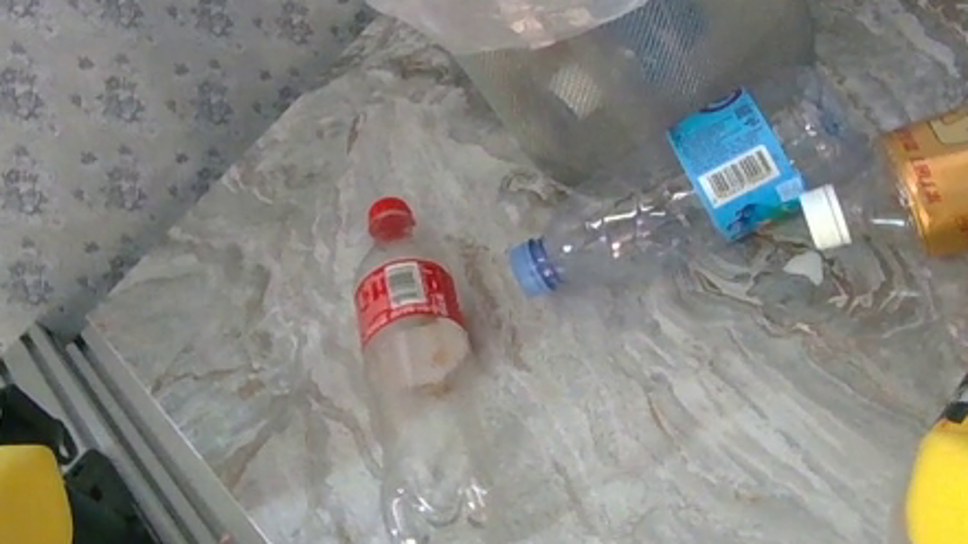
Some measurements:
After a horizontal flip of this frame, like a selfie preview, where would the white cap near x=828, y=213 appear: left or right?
left
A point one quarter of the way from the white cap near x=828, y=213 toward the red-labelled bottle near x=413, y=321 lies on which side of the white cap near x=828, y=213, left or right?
left
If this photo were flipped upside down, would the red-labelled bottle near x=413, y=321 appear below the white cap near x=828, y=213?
no
